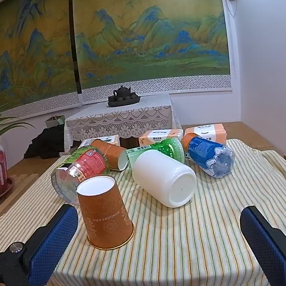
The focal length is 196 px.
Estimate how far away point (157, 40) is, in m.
1.615
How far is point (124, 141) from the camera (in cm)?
132.7
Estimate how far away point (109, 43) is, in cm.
162.6
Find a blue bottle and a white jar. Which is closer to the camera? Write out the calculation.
Blue bottle: at (210, 158), depth ≈ 35.9 cm
White jar: at (165, 177), depth ≈ 28.3 cm
Compare the depths: 28.3 < 35.9
Answer: white jar
